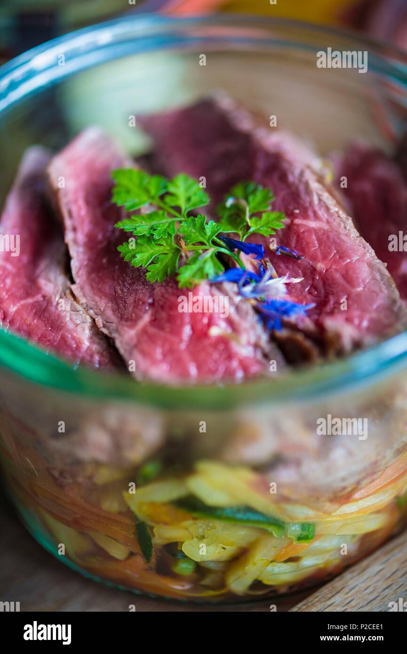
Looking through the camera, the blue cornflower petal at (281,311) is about 22.8cm away.
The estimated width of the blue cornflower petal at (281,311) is 0.7cm.
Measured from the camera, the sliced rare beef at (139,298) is 24.0cm away.
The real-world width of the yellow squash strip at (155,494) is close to 0.4cm.
